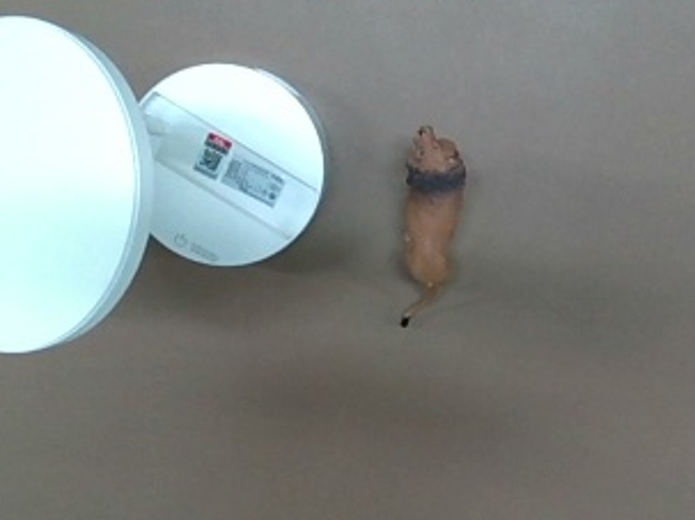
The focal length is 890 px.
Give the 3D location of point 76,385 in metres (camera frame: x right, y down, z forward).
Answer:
(-0.174, 0.082, 0.590)

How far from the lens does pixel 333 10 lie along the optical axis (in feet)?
1.731

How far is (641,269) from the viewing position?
546 millimetres

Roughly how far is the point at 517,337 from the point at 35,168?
1.121 feet

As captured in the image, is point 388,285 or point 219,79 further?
point 388,285

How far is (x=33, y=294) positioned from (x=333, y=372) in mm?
290

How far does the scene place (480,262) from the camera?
55.3cm

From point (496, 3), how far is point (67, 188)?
0.310 m

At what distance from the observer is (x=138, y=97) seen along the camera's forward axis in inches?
21.57

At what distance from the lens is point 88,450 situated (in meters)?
0.599

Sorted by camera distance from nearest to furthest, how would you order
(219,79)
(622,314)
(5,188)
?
(5,188), (219,79), (622,314)

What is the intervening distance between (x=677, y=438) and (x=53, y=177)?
43.5 cm

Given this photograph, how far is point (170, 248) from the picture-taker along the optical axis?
1.711 ft

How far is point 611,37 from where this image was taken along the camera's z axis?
519 mm

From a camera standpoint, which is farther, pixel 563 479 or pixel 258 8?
pixel 563 479

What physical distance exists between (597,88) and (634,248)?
4.02 inches

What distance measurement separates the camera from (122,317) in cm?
57.8

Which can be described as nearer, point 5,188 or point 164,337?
point 5,188

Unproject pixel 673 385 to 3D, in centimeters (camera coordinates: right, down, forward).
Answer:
(21.1, 8.2, 56.0)

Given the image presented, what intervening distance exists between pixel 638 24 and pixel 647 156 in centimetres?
7.9

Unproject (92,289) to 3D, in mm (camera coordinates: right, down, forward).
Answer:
(-83, 10, 300)

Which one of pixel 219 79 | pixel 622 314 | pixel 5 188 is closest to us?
pixel 5 188

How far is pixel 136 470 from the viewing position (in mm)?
600
